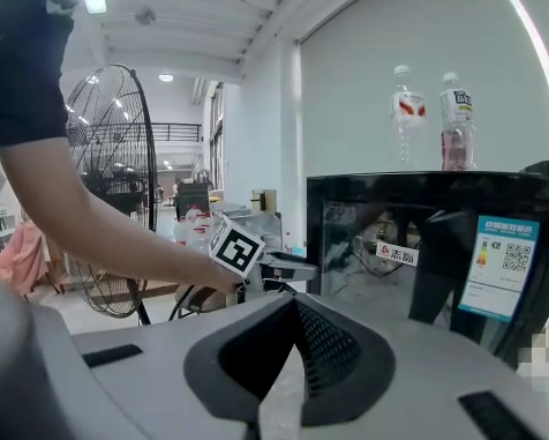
Checking: how far is pixel (366,222) from my camera right now? Use a full sentence.
=> The camera sees pixel (366,222) at a depth of 0.24 m.
What distance is pixel (278,151) from the camera at? Use a full sentence.
=> Pixel (278,151) lies at roughly 1.53 m from the camera.
Between pixel (204,77) and pixel (326,156), which is nearer the lens? Use a full sentence.
=> Looking at pixel (326,156) and pixel (204,77), the camera sits closer to pixel (326,156).
Estimate depth: pixel (292,77). Use a full sentence.
=> Measured from the camera, pixel (292,77) is 1.39 m away.
